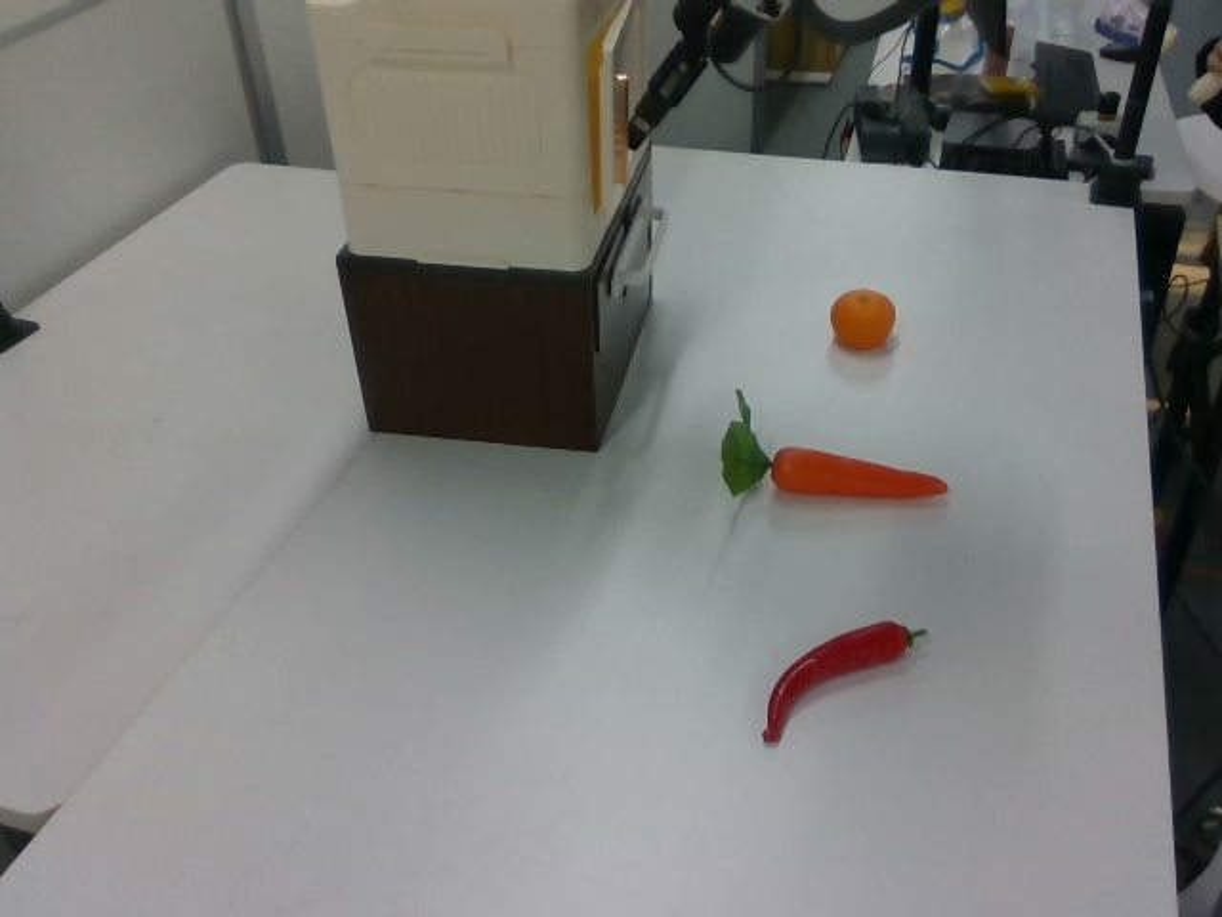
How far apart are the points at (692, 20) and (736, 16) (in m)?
0.04
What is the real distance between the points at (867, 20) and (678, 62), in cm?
21.4
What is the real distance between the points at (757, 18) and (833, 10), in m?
0.17
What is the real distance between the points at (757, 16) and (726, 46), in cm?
4.1
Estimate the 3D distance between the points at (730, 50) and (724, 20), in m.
0.03
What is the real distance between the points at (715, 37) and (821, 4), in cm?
16.1
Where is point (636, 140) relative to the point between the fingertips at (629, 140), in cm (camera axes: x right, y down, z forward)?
0.7, 0.4, -1.6
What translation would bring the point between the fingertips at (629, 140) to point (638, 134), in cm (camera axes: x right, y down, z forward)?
0.9, 0.0, -2.0
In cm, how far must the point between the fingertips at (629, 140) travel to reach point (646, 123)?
3.5
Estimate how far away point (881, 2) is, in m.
0.86
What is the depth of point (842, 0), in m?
0.87
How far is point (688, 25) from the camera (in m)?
1.02
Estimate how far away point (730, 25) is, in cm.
101.2
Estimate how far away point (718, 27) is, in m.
1.01
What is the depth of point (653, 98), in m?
1.06
